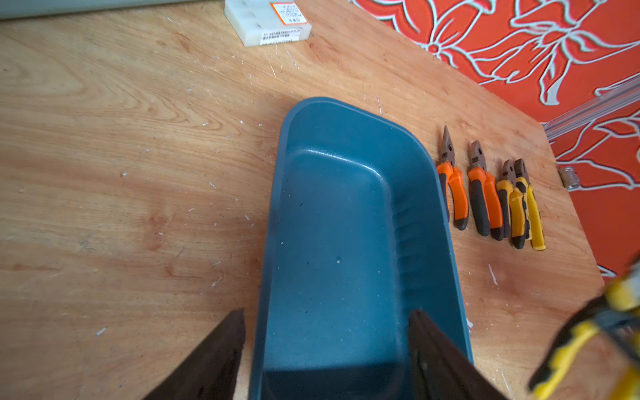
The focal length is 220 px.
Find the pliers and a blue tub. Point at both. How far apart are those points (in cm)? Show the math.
Pliers: at (450, 174), depth ≈ 32.4 cm
Blue tub: at (358, 254), depth ≈ 22.9 cm
Difference across the image ≈ 17.0 cm
Depth difference = 32.4 - 22.9 = 9.5 cm
Total distance = sqrt(difference across the image^2 + depth difference^2) = sqrt(17.0^2 + 9.5^2) = 19.5 cm
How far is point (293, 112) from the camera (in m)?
0.176
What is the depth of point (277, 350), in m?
0.172
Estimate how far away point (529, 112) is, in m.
0.617
